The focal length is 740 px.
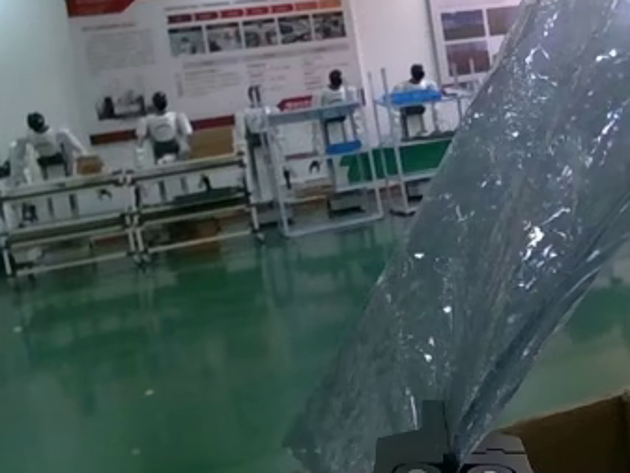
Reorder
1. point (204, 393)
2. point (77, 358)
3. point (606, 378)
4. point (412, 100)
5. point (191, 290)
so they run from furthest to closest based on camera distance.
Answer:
point (412, 100), point (191, 290), point (77, 358), point (204, 393), point (606, 378)

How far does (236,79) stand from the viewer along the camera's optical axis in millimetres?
7371

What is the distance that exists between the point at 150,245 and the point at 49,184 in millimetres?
940

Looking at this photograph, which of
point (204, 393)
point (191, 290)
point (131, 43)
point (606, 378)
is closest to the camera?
point (606, 378)

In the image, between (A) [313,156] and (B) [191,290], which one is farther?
(A) [313,156]

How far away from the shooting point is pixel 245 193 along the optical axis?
6.321 m

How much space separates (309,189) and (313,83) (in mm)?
1460

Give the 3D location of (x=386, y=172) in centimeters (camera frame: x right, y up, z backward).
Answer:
(61.1, 54.5, -624.4)

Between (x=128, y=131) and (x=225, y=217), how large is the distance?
4.955ft

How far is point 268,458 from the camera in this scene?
7.875 feet

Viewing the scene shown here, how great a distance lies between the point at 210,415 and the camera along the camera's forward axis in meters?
2.825

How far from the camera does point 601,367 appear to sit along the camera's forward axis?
260.6 centimetres

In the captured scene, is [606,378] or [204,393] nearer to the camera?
[606,378]

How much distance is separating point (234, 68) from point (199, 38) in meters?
0.450

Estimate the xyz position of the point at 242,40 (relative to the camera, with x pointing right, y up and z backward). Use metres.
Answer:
(-0.726, 1.975, -7.379)

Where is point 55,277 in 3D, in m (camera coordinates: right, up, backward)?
(-2.057, -0.309, -6.275)

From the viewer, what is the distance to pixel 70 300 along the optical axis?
209.98 inches

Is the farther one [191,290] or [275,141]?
[275,141]

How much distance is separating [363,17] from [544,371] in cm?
559.4

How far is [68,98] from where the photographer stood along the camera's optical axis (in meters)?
7.137

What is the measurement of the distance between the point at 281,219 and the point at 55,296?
180.6cm

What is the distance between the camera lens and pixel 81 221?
6.344 m

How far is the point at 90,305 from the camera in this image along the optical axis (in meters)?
5.016
